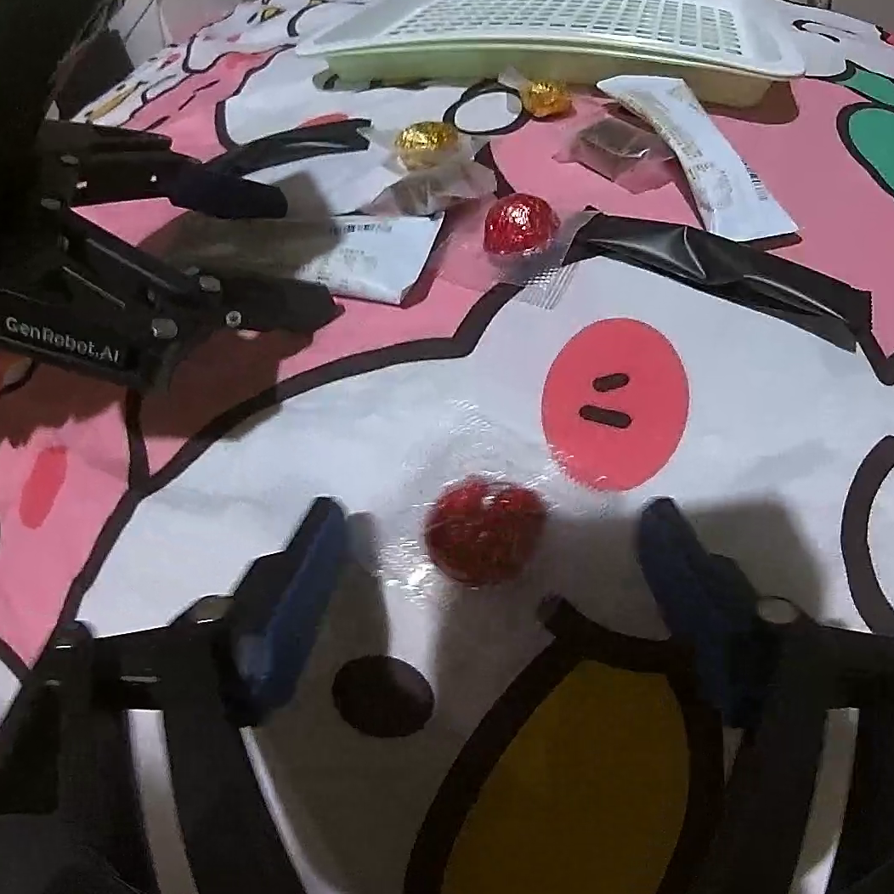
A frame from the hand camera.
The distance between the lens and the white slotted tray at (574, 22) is 31.5 cm.
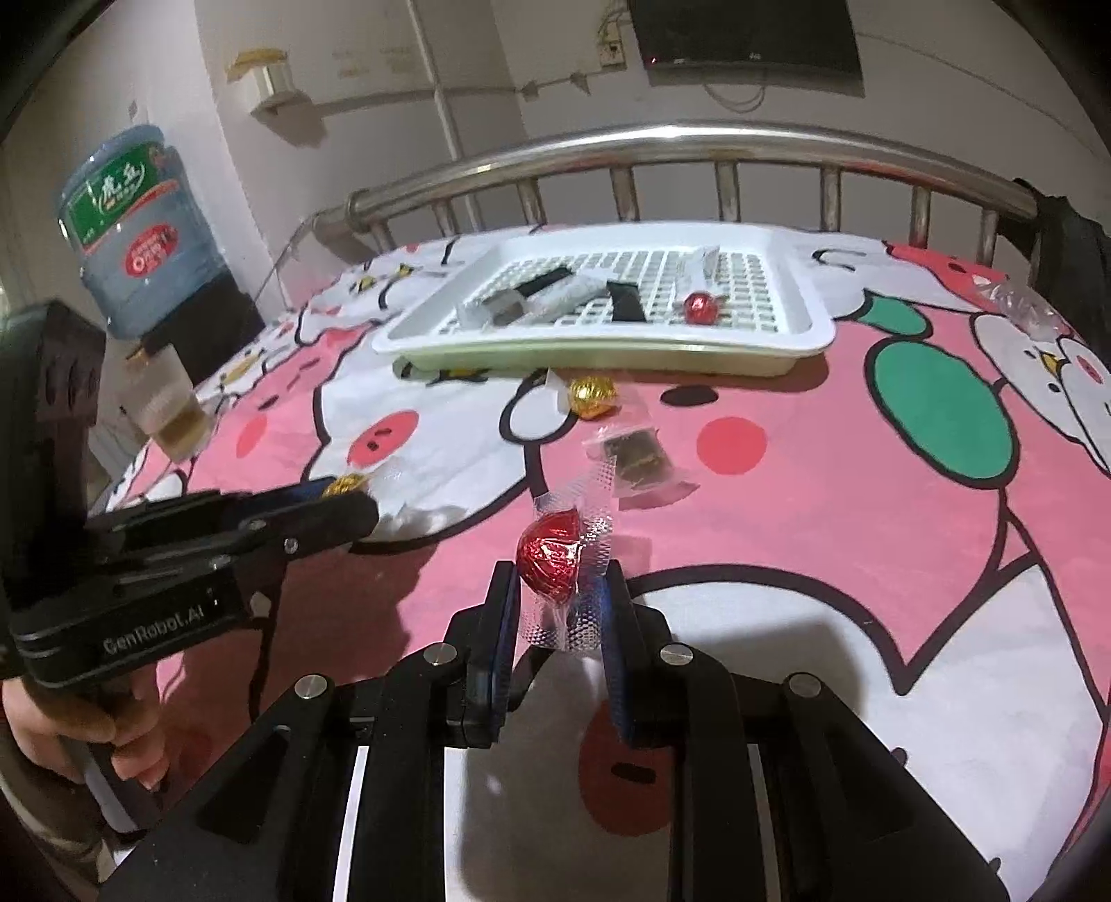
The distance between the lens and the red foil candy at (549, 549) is 11.0 cm.
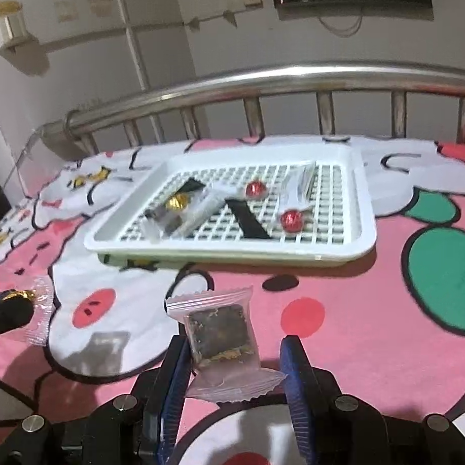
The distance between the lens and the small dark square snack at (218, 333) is 12.0 cm.
